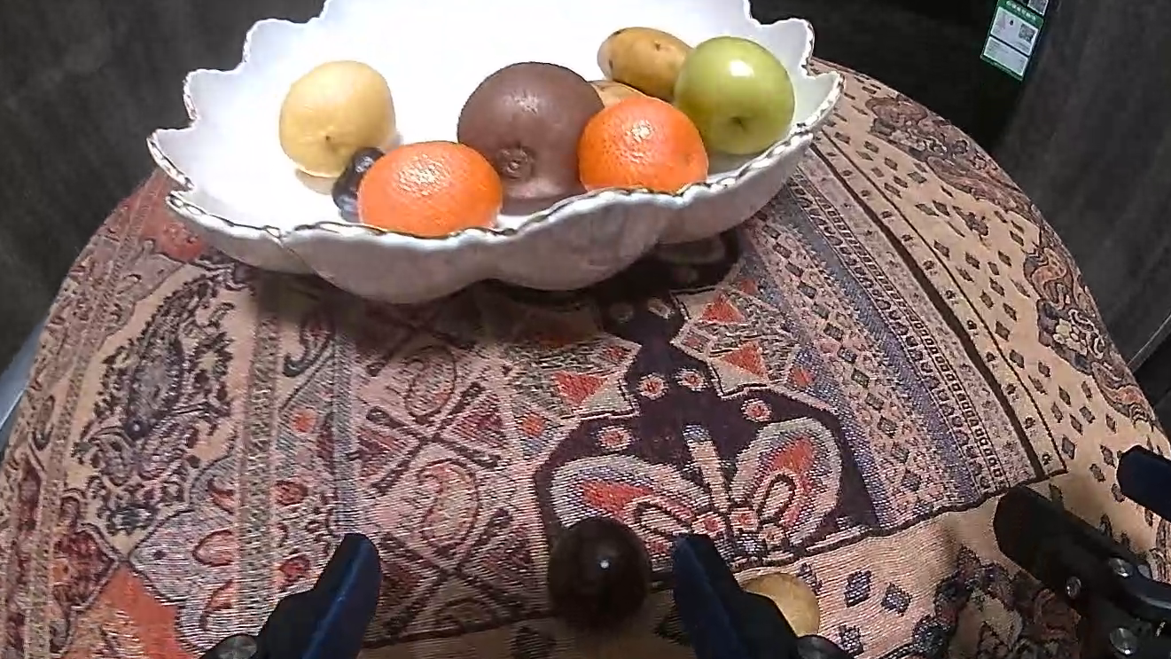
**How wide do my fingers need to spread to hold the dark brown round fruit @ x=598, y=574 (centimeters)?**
The dark brown round fruit @ x=598, y=574 is roughly 2.5 centimeters across.

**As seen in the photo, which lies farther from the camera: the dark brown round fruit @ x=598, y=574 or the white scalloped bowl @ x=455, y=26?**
Between the dark brown round fruit @ x=598, y=574 and the white scalloped bowl @ x=455, y=26, the one lying at greater depth is the white scalloped bowl.

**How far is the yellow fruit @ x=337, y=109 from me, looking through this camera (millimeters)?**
The yellow fruit @ x=337, y=109 is at a depth of 191 millimeters.

